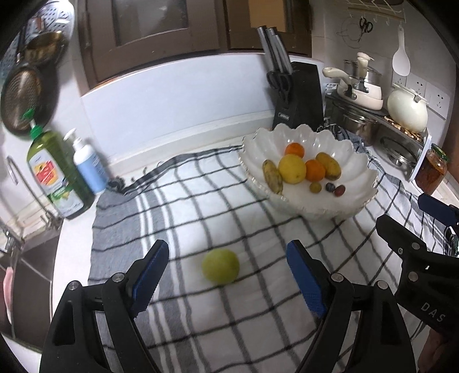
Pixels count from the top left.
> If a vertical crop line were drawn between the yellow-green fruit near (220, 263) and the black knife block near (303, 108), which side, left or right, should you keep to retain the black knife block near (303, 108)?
Right
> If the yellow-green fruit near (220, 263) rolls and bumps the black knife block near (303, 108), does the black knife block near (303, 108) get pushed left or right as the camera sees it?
Right
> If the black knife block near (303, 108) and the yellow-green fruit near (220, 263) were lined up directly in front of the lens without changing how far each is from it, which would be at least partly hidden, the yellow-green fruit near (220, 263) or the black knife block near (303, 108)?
The black knife block
